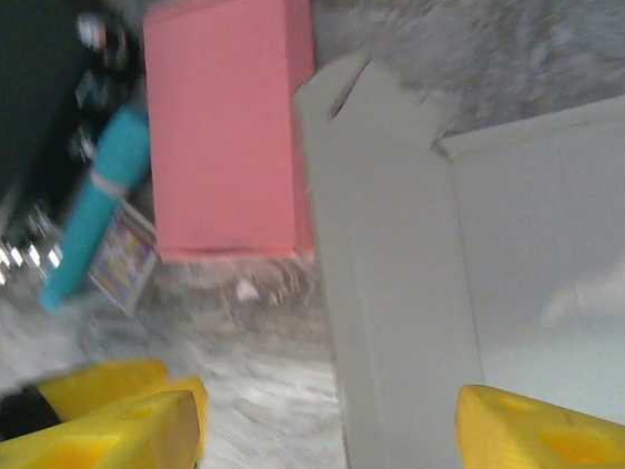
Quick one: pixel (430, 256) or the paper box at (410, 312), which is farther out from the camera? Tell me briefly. I'd go with pixel (430, 256).
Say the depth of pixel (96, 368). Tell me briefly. It's 241 mm away.
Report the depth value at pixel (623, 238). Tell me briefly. About 253 mm from the camera.
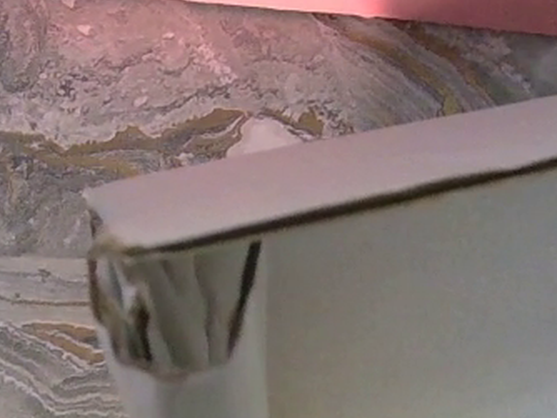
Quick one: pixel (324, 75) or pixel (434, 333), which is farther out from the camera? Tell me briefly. I'd go with pixel (324, 75).
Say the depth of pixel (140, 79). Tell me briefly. It's 139 mm away.
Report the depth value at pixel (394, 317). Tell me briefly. About 109 mm from the camera.
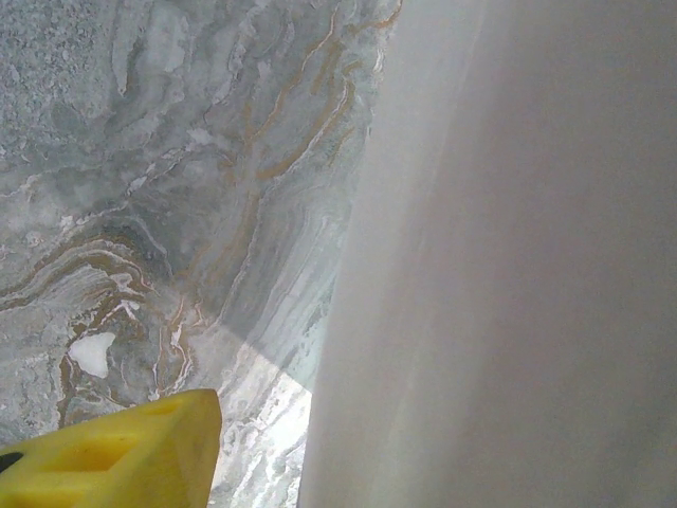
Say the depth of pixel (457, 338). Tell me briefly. It's 190 mm away.
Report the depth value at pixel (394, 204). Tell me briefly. About 183 mm from the camera.
